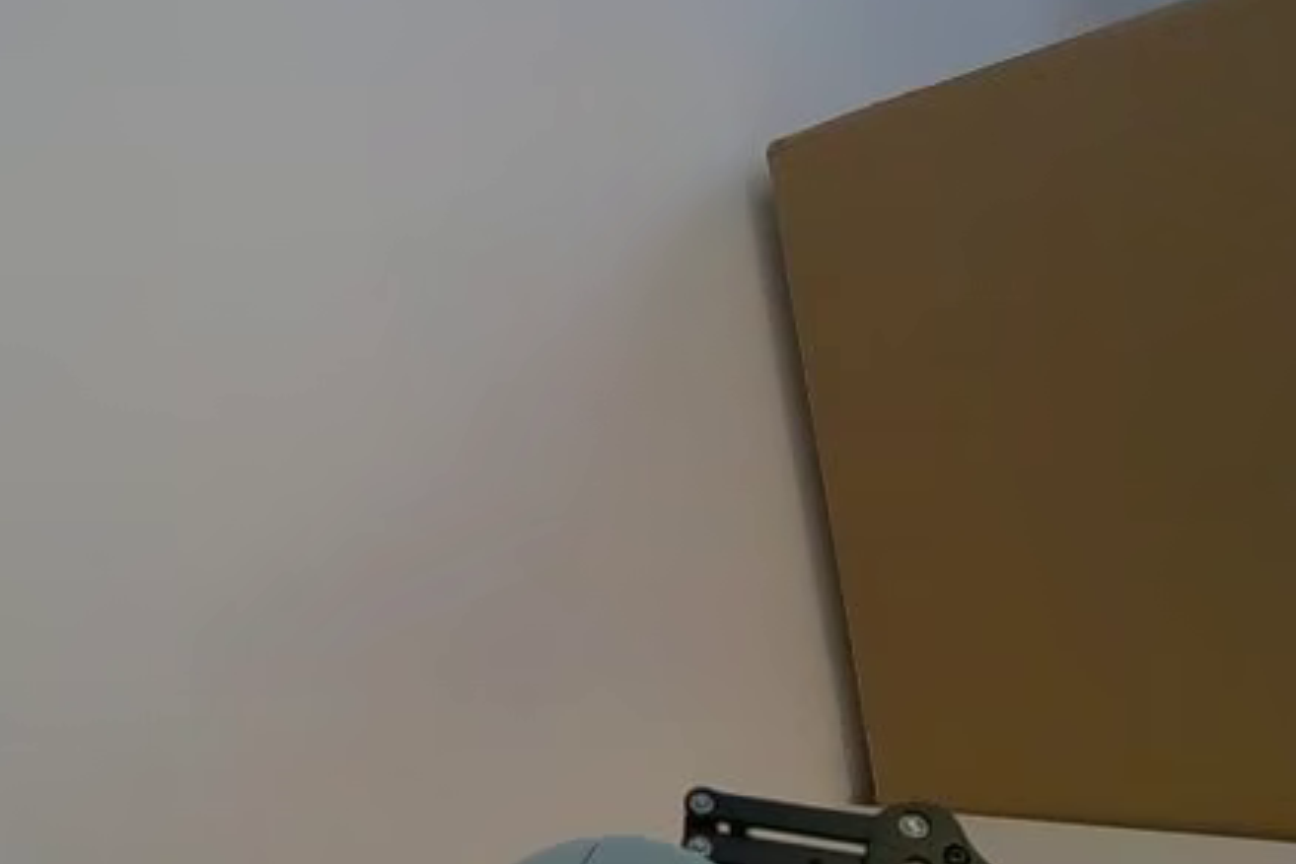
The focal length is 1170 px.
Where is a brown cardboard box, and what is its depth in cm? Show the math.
Location: (1152, 297)
Edge pixels: (1136, 22), (1136, 824)
Size in the image = 824 - 22 = 802 px
True size: about 52.5 cm
Distance = focal length * true size / size in the image = 1170 * 52.5 / 802 = 76.6 cm
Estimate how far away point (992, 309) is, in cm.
78.2
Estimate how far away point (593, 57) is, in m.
0.735
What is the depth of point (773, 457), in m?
0.890
